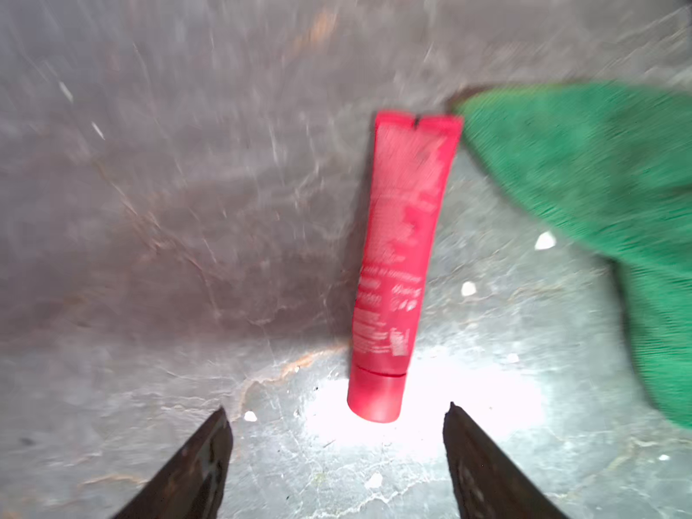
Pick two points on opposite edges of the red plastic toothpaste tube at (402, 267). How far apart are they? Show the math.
Actual span ~ 14.9 cm
Edge pixels: (385, 422), (419, 118)
Span in pixels = sqrt((419 - 385)**2 + (422 - 118)**2) = 306 px
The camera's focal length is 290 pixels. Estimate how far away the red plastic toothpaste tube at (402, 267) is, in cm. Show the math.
Depth = focal length * actual span / span in pixels = 290 * 14.9 / 306 = 14.1 cm
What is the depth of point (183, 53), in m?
0.170
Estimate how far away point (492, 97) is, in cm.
16.2
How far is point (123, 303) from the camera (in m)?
0.174
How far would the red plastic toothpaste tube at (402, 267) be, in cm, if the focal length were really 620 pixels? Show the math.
Depth = focal length * actual span / span in pixels = 620 * 14.9 / 306 = 30.2 cm
